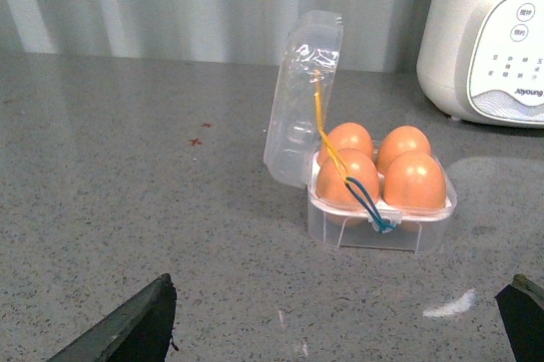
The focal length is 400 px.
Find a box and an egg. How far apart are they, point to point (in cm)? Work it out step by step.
Box: at (312, 52), depth ≈ 21.2 cm
Egg: at (405, 139), depth ≈ 29.3 cm
Offset across the image ≈ 7.8 cm
Depth offset = 29.3 − 21.2 = 8.1 cm
Distance = √(offset across the image² + depth offset²) = √(7.8² + 8.1²) = 11.2 cm
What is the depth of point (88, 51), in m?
0.704
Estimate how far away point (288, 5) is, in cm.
65.6
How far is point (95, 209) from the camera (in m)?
0.297
